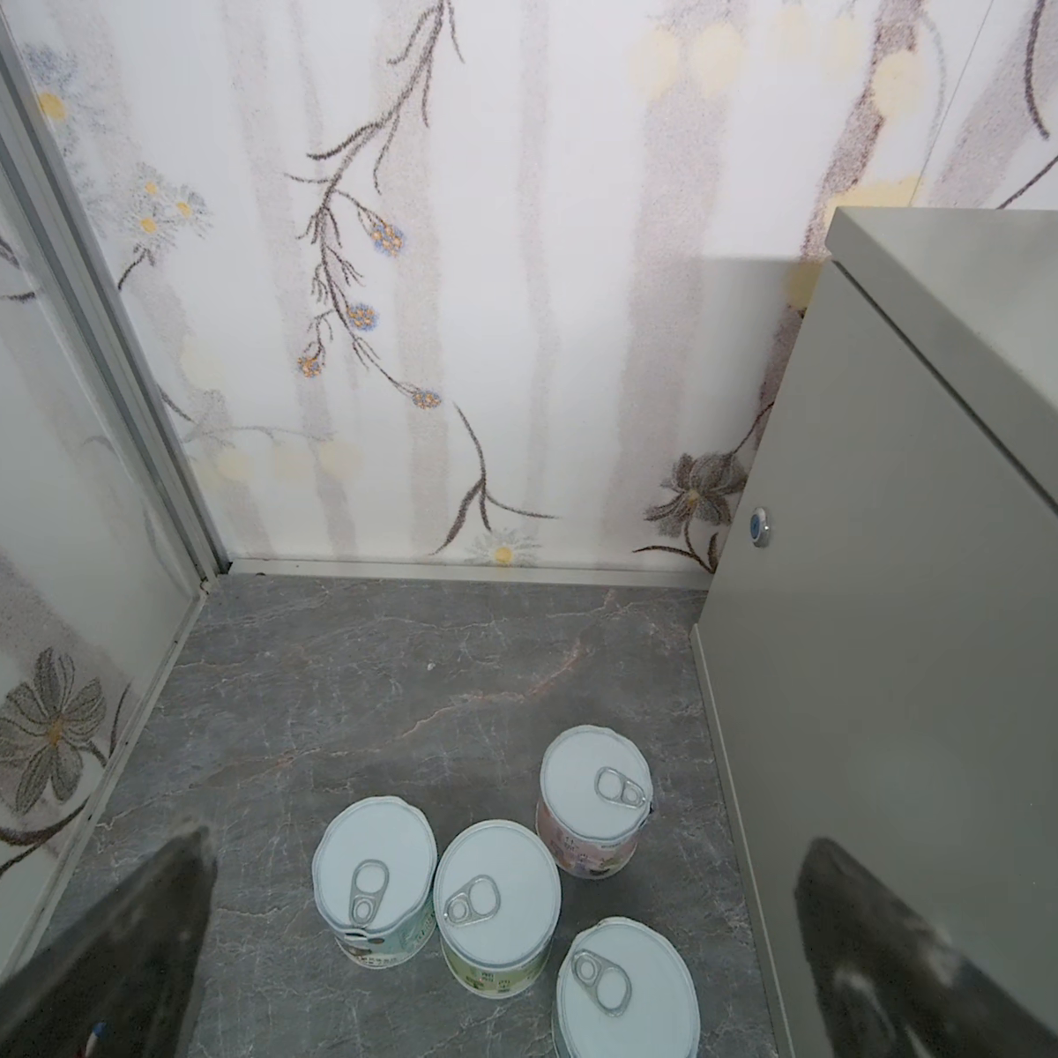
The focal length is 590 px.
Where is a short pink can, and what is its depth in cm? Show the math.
Pixel: (596, 777)
Edges: (539, 797), (651, 808)
Apparent size = sqrt((651 - 539)^2 + (808 - 797)^2) = 113 px
Real size ≈ 7.2 cm
Depth = focal length * real size / apparent size = 590 * 7.2 / 113 = 37.6 cm
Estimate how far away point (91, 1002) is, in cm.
6.9
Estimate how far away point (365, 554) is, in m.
0.636
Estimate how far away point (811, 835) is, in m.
0.320
